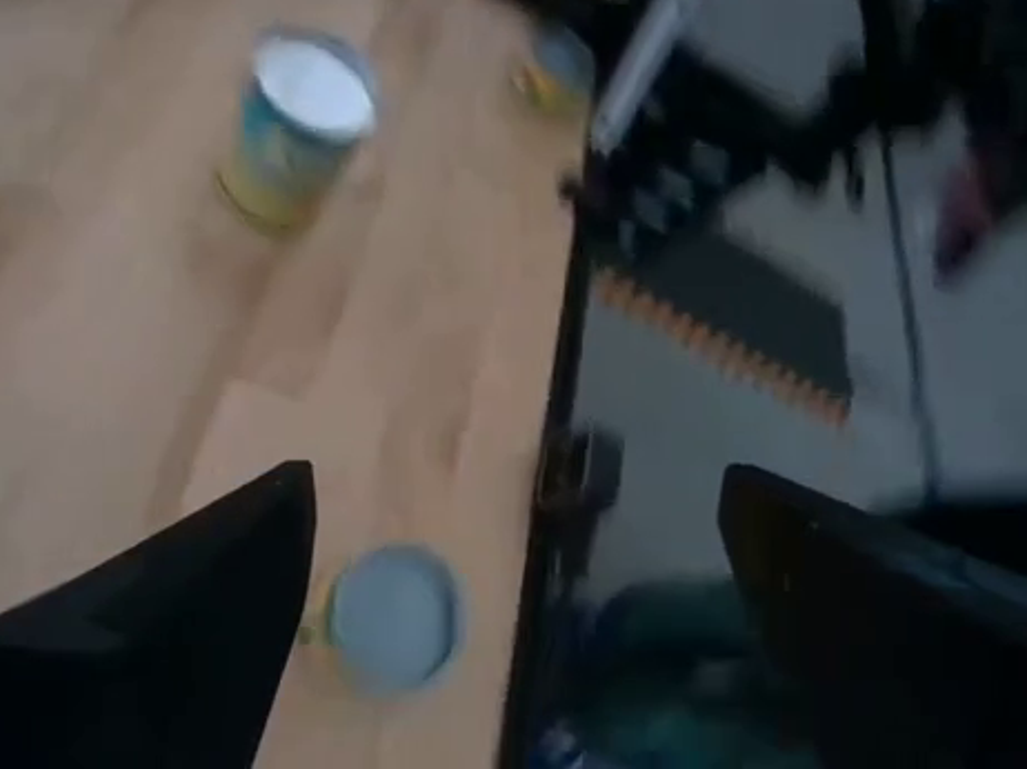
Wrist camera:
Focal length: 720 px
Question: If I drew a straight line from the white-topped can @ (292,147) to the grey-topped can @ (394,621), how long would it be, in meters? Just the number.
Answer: 0.252

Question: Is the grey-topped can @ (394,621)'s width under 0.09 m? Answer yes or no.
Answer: Yes

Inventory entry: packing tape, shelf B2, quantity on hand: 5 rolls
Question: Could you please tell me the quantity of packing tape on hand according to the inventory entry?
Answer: The inventory entry lists 5 rolls of packing tape on hand.

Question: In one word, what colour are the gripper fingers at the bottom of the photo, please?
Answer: Black

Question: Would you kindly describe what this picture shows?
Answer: A blurry view past two dark gripper fingers shows several cylindrical containers on a light wooden surface, with a darker, cluttered area beyond its edge on the right.

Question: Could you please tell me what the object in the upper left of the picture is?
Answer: A can with a white top

